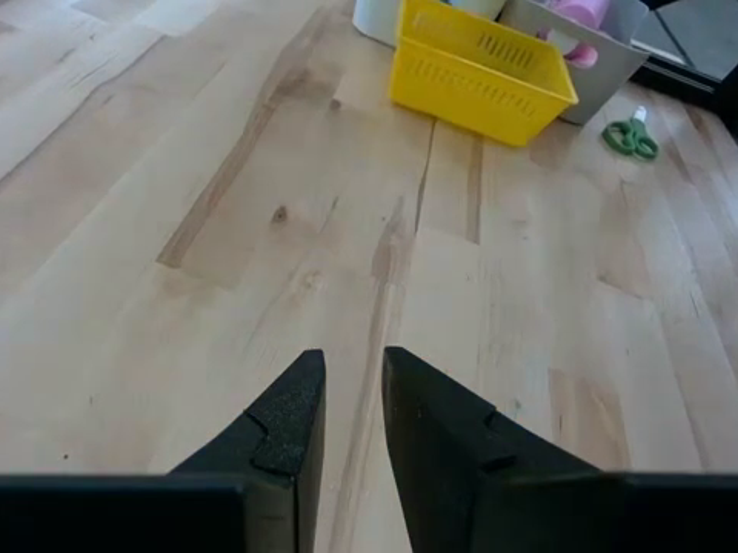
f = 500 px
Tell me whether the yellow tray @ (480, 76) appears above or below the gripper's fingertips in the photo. The yellow tray @ (480, 76) appears above the gripper's fingertips in the photo.
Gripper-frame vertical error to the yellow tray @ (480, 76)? Shift 0.074 m up.
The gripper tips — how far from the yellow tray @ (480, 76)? That's about 0.347 m.
